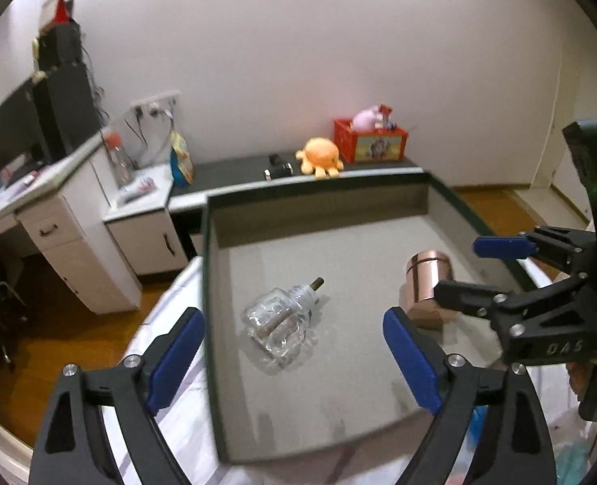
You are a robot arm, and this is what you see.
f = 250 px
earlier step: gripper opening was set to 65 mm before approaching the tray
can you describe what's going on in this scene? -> a dark-edged tray with a pale lining sits on a striped cloth in a room, holding a clear bottle with a brown stick and a shiny copper-coloured container. black gripper fingers with blue pads reach in from the edges. behind it are white furniture, an orange plush toy and a red box against a plain wall.
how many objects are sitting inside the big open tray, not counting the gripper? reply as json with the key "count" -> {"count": 2}
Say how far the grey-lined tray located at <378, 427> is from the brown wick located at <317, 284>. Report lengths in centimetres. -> 12 cm
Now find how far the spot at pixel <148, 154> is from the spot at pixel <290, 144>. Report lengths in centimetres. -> 71 cm
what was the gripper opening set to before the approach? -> 65 mm
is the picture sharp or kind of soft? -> it's a bit soft and grainy, though the main objects are still easy to make out.
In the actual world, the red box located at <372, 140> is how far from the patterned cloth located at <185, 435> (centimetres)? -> 116 cm
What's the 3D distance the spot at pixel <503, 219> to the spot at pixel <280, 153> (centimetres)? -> 179 cm
